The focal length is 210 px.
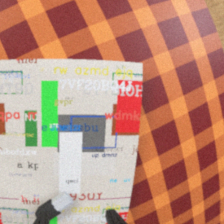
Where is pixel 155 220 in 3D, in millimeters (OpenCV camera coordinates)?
(56, 124, 221)

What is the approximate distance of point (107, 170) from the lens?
0.177 meters

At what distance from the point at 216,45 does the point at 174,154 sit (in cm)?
12.5

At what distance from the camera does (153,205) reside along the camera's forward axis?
0.708ft

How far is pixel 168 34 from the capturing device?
191mm

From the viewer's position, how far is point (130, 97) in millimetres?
172

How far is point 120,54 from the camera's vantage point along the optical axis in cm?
18.1

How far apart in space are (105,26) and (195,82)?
106 millimetres

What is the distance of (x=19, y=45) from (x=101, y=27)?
7.3 centimetres

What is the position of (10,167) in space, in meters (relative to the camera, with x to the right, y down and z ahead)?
(-0.083, 0.047, 0.155)

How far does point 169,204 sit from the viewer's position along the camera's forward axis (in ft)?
0.727

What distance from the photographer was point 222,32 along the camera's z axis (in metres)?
1.275

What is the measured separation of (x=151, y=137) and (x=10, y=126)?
0.129 metres

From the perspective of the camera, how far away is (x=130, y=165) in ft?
0.597

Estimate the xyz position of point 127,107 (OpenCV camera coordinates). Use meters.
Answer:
(0.013, -0.003, 0.173)

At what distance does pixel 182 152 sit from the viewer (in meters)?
0.213
